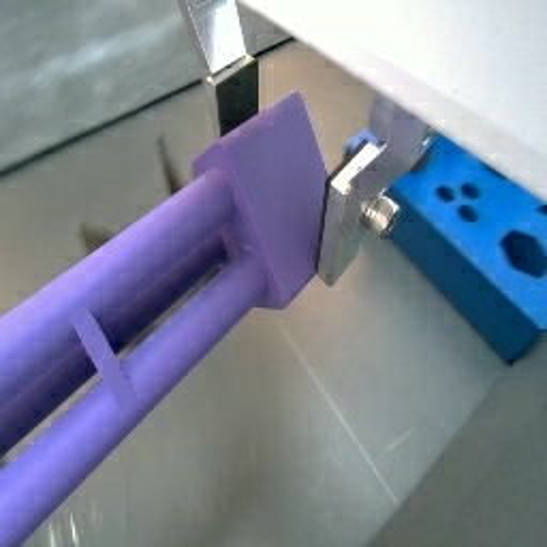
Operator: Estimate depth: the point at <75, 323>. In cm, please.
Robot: 9.1 centimeters.
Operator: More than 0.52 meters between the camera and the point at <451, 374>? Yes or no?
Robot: No.
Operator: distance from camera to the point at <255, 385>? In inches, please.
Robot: 11.8 inches.
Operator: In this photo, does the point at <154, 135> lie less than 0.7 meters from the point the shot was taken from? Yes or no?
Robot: Yes.
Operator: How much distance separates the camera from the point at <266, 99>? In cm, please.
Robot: 50.7 centimeters.
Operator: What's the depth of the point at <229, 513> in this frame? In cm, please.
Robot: 25.3 centimeters.
